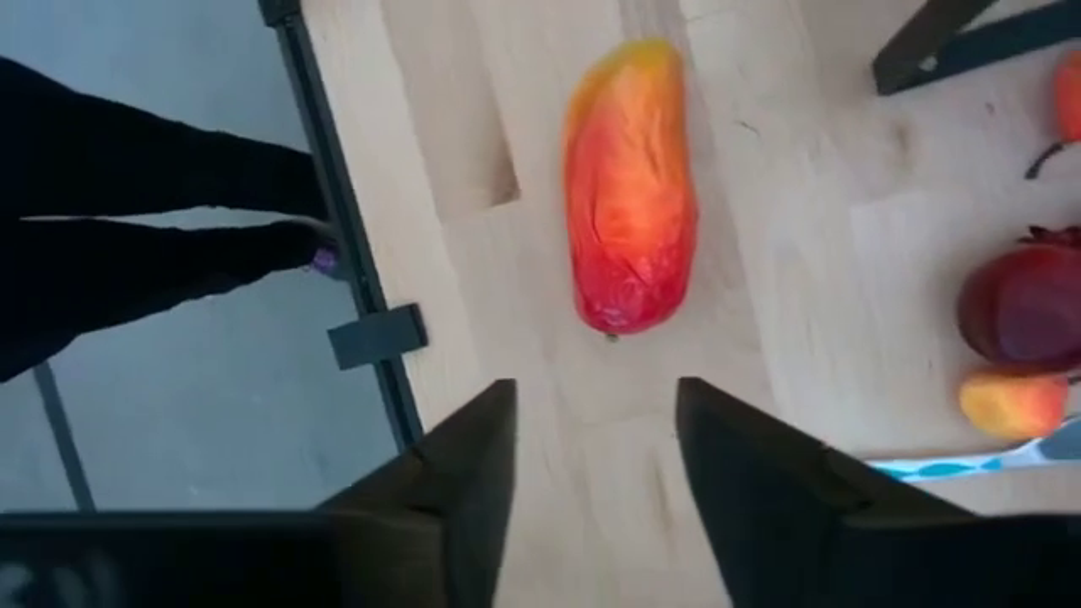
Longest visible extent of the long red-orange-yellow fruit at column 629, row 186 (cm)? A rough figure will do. about 11 cm
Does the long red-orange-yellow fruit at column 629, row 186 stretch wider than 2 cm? yes
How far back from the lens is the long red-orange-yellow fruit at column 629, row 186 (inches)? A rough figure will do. about 8 in
